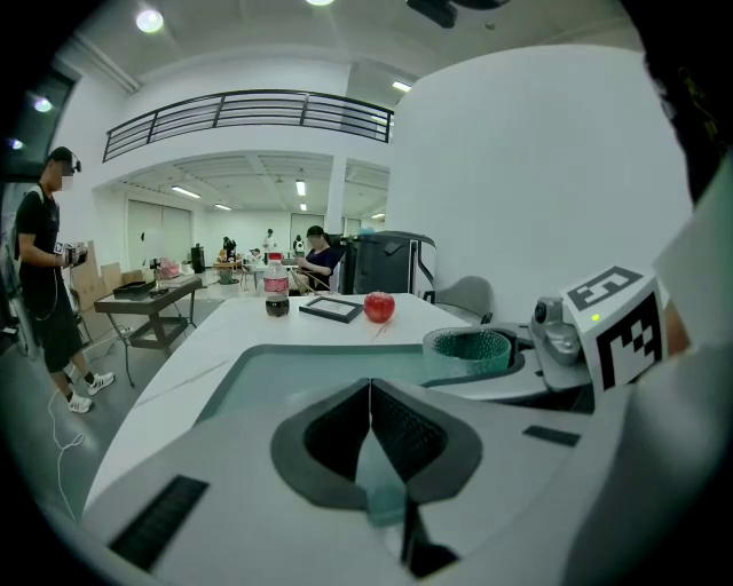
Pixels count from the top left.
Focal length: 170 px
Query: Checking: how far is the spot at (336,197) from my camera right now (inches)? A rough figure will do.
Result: 94 in
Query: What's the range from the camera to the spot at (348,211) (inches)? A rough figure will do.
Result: 192 in
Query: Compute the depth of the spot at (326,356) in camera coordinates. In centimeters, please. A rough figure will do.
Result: 28 cm
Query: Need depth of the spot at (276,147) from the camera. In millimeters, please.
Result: 1917 mm
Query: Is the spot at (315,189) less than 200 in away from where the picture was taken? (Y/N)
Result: Y
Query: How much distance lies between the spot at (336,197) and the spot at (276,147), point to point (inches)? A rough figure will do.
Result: 48 in
